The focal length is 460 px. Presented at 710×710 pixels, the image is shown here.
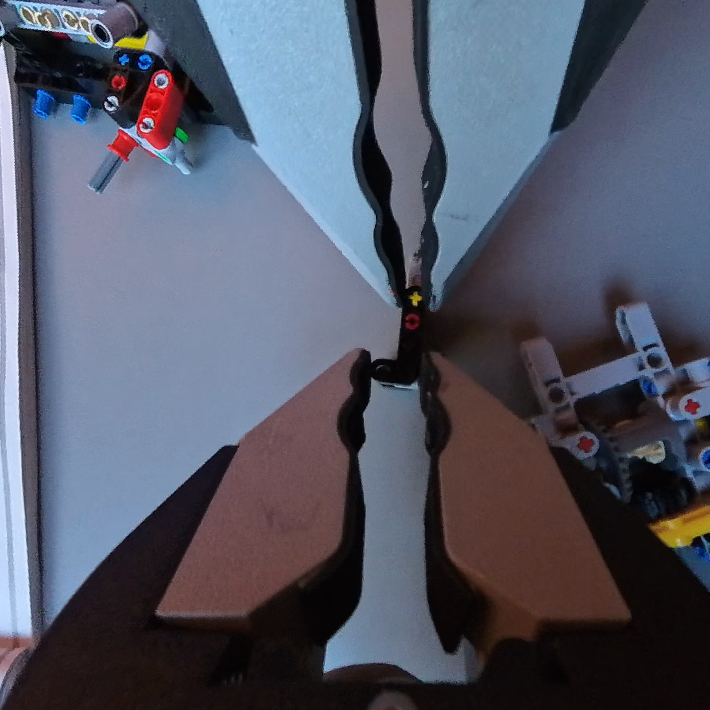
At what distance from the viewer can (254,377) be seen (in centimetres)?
17.5

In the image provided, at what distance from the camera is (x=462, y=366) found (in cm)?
16.3

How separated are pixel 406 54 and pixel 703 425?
0.168 m

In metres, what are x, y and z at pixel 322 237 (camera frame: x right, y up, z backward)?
(-0.011, 0.042, -0.180)

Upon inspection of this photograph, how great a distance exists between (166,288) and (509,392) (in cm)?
13.4

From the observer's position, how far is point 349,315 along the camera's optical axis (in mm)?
173

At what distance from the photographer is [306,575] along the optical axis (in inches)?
2.65

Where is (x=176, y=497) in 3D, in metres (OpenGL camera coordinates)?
(-0.032, -0.026, -0.084)

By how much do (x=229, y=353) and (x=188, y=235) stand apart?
4.9 centimetres

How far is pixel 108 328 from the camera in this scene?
0.188m

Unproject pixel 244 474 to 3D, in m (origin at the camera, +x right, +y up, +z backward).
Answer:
(-0.021, -0.023, -0.088)

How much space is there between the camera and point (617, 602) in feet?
0.195

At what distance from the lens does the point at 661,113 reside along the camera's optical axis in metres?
0.166

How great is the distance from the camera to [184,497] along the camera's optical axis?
0.084m

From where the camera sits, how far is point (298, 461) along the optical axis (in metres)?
0.090
